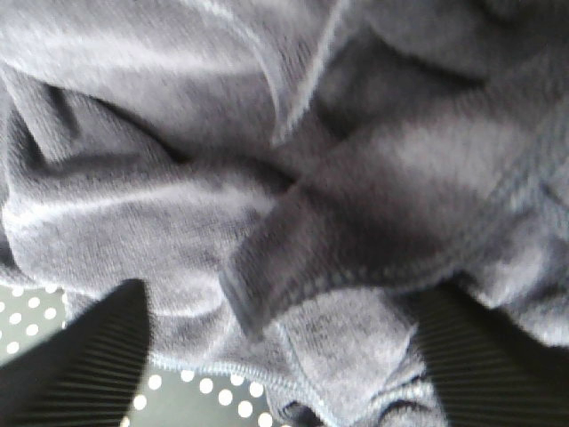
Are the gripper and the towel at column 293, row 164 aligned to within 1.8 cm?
No
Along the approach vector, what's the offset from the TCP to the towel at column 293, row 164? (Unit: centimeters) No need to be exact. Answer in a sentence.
Projected onto the approach axis, the distance from the fingertips to the towel at column 293, row 164 comes to 4 cm.
